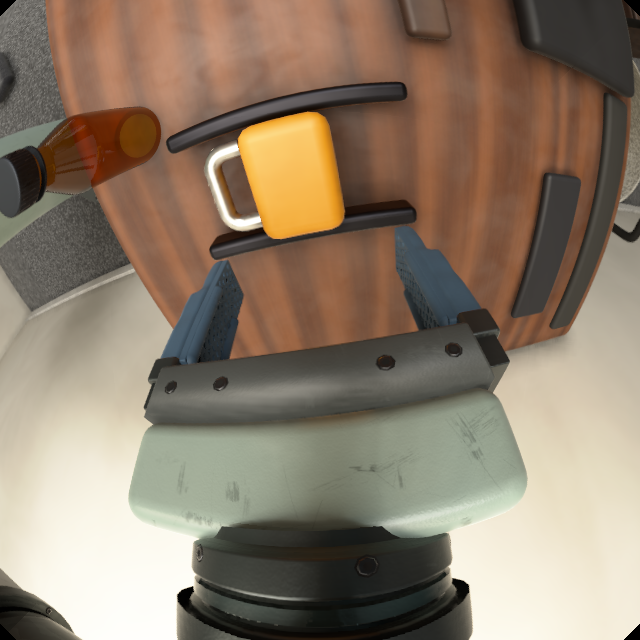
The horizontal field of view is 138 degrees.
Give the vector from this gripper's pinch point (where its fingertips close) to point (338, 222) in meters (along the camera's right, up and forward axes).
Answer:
(0.015, 0.025, 0.001)

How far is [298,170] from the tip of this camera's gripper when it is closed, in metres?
0.05

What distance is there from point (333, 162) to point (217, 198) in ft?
0.26

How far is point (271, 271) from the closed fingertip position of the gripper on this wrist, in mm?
102

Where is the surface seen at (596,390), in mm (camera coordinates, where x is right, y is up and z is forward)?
(443, -113, 249)

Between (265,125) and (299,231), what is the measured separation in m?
0.07

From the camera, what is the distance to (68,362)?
1.880 ft

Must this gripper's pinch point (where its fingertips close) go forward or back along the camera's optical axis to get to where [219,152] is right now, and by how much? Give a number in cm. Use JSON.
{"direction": "back", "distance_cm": 1.9}

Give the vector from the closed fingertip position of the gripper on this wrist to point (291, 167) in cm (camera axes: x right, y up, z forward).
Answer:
(-1.1, 4.8, -2.4)

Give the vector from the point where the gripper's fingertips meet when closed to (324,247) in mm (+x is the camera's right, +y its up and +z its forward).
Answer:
(8, 30, 78)

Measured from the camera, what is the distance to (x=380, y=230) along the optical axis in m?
0.22

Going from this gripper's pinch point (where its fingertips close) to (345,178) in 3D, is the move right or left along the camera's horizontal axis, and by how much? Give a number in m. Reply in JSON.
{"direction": "right", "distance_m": 0.024}

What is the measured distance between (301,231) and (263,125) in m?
0.07

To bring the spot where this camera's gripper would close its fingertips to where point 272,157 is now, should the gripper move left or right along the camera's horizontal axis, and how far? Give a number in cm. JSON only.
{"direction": "left", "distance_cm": 2.1}

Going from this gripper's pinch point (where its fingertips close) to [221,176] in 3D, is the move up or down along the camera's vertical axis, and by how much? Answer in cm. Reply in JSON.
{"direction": "up", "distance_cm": 5.8}

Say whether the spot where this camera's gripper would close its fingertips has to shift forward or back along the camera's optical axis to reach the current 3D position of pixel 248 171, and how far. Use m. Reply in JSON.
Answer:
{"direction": "back", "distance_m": 0.022}

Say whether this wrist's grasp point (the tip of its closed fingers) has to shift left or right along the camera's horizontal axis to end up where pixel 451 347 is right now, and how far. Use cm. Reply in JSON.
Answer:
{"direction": "right", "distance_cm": 3.7}

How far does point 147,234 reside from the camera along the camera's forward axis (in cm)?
20.5

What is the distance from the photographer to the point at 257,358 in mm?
71

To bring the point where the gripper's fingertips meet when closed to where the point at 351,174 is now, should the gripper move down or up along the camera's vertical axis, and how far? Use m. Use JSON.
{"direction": "up", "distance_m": 0.079}
